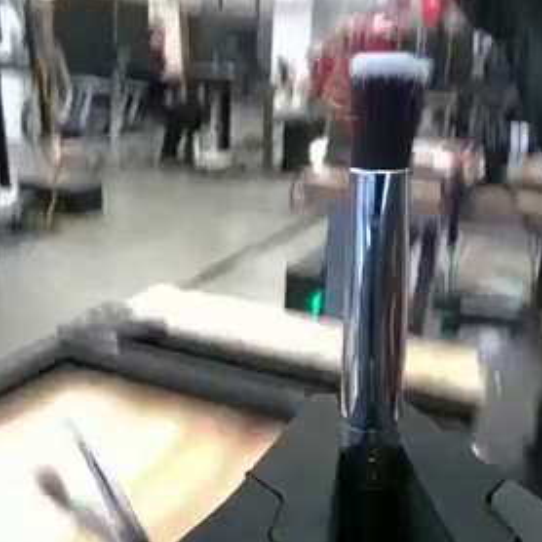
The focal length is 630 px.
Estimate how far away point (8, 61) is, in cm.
359.5
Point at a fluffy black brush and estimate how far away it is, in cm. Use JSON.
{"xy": [388, 73], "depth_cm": 7.1}
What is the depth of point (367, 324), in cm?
8.2
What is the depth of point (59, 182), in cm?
383.9
